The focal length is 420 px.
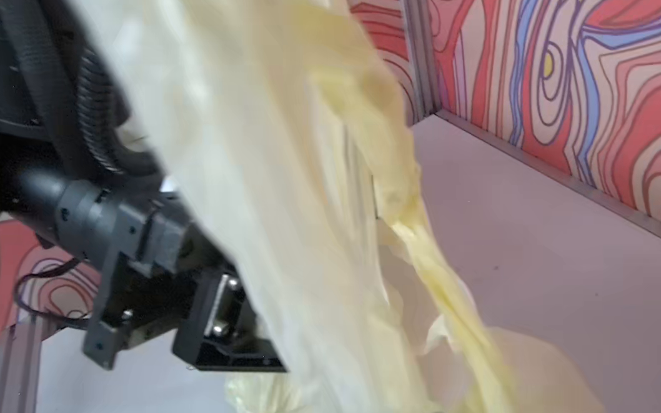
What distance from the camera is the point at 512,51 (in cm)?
58.6

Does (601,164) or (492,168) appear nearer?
(601,164)

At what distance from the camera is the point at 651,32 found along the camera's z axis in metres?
0.40

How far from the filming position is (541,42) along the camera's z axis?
53.4 centimetres

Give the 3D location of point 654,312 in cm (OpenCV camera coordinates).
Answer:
(32.7, 10.0, 38.9)

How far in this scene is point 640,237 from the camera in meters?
0.45

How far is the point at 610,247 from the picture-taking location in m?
0.46

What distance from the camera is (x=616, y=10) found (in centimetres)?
42.6

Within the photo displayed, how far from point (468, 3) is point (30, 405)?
781 mm

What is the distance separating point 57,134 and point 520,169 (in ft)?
1.88

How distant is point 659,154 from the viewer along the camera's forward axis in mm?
447

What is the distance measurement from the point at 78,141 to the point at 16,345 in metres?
0.60

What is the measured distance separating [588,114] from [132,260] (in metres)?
0.56

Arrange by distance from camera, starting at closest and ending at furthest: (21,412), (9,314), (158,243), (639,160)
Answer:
(158,243) → (639,160) → (21,412) → (9,314)

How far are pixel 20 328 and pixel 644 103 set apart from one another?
887mm

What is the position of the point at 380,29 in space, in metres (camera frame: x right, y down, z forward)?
(0.091, -0.293, 0.731)

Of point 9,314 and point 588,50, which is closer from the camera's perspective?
point 588,50

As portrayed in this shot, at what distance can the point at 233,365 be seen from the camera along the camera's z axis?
18.7 cm

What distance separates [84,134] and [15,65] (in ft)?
0.10

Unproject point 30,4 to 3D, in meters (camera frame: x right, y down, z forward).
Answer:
(-0.108, -0.070, 0.166)

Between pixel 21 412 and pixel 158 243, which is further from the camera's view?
pixel 21 412

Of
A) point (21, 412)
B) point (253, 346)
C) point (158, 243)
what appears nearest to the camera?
point (158, 243)

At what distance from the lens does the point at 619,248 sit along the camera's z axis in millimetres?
452
